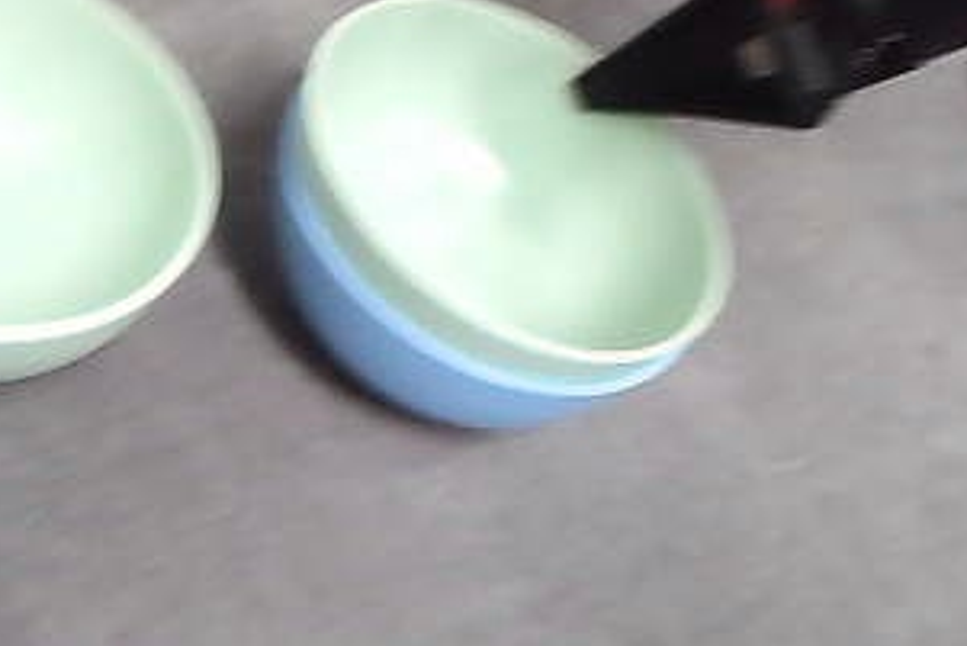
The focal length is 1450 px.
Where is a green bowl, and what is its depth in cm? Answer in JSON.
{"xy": [544, 229], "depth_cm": 48.4}
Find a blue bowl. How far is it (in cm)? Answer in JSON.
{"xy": [422, 374], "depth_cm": 40.5}
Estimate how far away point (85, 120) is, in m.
0.43
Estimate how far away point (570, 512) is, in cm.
45.7
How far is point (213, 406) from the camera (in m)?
0.43
